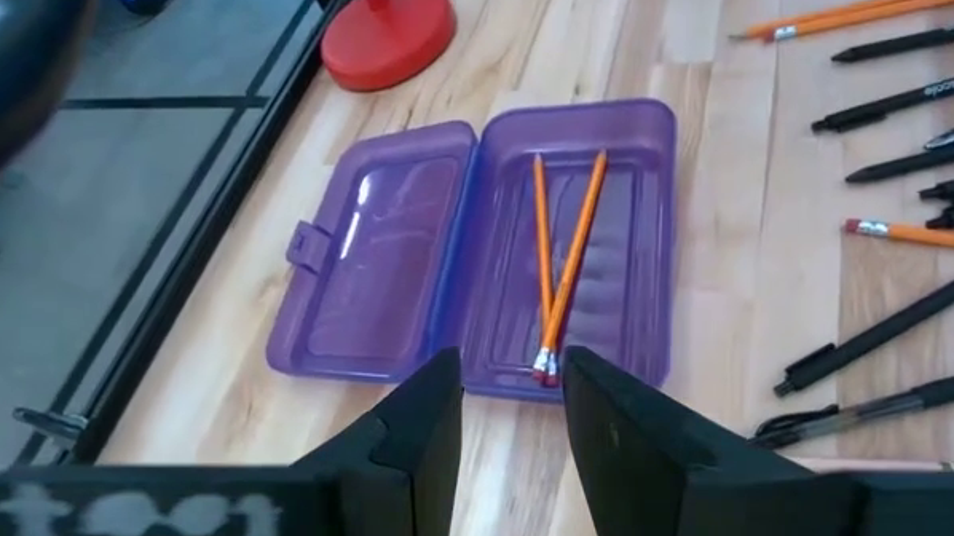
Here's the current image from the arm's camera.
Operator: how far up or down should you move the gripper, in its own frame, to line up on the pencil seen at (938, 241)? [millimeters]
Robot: Down: 22 mm
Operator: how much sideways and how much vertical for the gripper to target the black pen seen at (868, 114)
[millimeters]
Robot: Right: 252 mm / up: 44 mm
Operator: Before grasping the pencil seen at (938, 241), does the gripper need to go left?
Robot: No
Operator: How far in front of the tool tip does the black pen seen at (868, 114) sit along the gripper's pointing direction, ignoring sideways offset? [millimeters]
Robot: 258 mm
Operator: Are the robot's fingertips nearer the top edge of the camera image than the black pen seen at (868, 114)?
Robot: No
